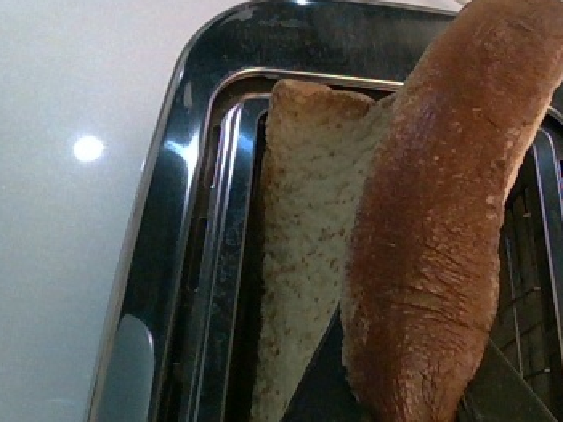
more distant of the toaster at [191, 114] / the bread at [448, 225]: toaster
Euclidean distance the bread at [448, 225] to the toaster at [191, 114] (centimetres): 13.9
the surface at [215, 307] distance from lens (centimetres): 17.6
the surface at [50, 257] depth value (centimetres): 38.7
3D dist the surface at [470, 268] to the surface at [413, 270] (centimetres): 0.7
nearer to lens (the surface at [244, 74] / the surface at [477, 342]): surface at [477, 342]
